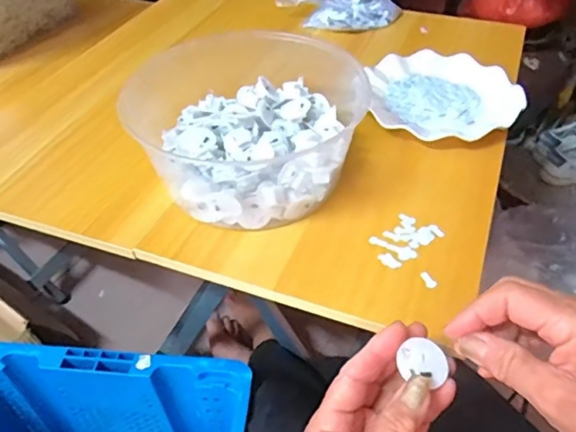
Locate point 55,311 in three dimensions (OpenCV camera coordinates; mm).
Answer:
(-488, 201, 1106)

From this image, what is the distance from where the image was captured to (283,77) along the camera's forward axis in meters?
0.619

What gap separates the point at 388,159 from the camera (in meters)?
0.557

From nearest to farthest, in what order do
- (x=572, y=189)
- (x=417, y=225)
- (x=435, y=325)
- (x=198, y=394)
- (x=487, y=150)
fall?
(x=435, y=325)
(x=417, y=225)
(x=487, y=150)
(x=198, y=394)
(x=572, y=189)

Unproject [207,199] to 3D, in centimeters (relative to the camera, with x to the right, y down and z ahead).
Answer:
(-7.2, -1.5, 47.2)

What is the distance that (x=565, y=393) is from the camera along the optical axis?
271mm

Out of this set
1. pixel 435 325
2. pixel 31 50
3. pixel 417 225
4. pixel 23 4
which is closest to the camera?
pixel 435 325

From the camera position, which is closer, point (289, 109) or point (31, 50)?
point (289, 109)

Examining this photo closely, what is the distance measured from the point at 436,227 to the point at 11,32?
768 mm

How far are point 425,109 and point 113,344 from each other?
2.565ft

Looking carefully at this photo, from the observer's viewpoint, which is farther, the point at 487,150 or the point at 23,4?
the point at 23,4

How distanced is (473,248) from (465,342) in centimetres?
16.9

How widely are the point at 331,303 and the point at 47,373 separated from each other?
1.448 feet

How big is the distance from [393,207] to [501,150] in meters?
0.142

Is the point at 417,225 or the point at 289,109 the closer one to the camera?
the point at 417,225

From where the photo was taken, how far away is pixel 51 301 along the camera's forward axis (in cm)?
111.6

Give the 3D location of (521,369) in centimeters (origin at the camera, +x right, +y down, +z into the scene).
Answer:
(13.0, 8.6, 29.2)

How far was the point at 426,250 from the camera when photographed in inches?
18.56

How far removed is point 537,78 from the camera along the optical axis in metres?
1.251

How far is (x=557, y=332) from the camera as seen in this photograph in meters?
0.282

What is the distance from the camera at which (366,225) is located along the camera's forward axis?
0.497 meters

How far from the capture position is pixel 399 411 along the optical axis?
1.017 feet

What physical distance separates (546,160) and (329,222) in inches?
39.58
